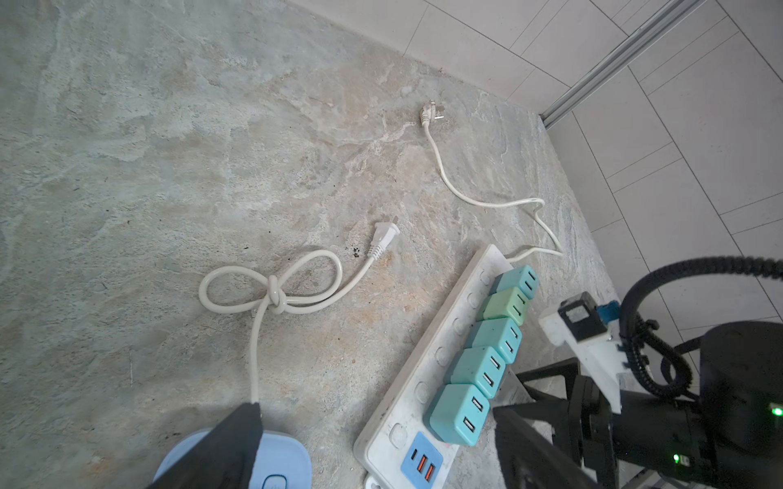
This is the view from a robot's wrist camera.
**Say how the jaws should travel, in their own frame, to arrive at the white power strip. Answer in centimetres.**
0.4 to the right / 14.3 down / 7.6 forward

